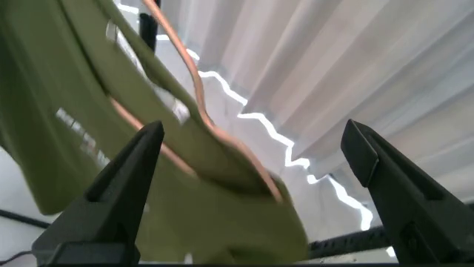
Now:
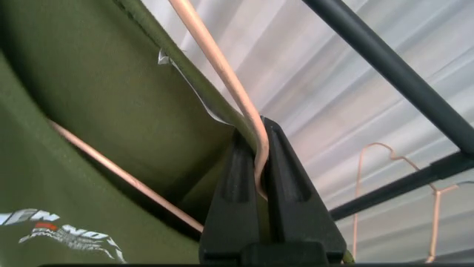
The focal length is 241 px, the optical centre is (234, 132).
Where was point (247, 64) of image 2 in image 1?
[349, 55]
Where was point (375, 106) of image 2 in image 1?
out of view
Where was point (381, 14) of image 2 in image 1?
out of view
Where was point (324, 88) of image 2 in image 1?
[443, 80]
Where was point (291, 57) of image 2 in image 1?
[403, 46]
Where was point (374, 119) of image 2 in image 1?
out of view
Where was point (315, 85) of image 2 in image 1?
[431, 77]
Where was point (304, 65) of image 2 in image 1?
[419, 54]
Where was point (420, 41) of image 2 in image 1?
out of view
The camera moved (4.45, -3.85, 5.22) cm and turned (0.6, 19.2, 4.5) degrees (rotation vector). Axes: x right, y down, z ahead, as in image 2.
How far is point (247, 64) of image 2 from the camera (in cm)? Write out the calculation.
Same point in image 1: (349, 55)
Lens distortion: small
Without the rotation = (349, 55) rotated by (-0.6, -19.2, -4.5) degrees = (255, 59)
Shift in x = 255 - 247 = 8 px, too small to triangulate
Depth ≈ 103.6 cm
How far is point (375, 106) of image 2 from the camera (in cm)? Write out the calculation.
Same point in image 1: out of view, so can't triangulate
Depth ≈ 94.9 cm
